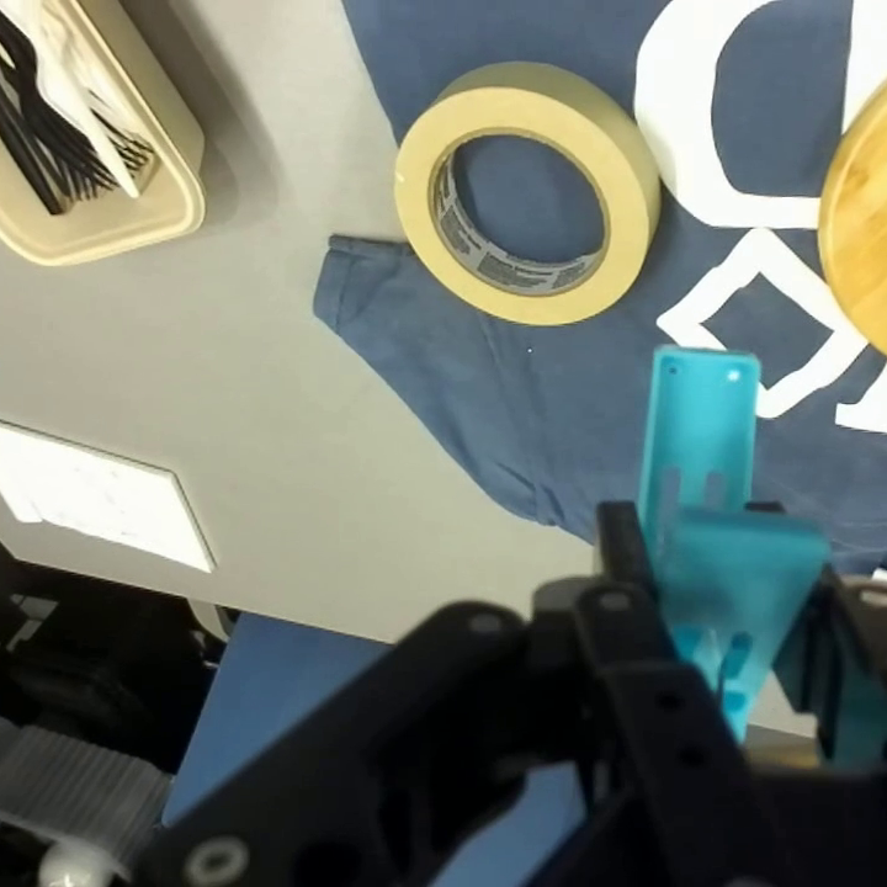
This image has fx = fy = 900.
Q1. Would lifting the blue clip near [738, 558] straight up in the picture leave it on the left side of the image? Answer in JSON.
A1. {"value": "no"}

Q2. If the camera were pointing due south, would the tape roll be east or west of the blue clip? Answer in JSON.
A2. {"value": "east"}

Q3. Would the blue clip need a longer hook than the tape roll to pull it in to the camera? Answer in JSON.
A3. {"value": "no"}

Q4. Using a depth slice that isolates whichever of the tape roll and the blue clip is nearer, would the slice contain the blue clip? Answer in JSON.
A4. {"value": "yes"}

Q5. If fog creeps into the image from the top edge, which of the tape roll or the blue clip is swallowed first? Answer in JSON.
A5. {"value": "the tape roll"}

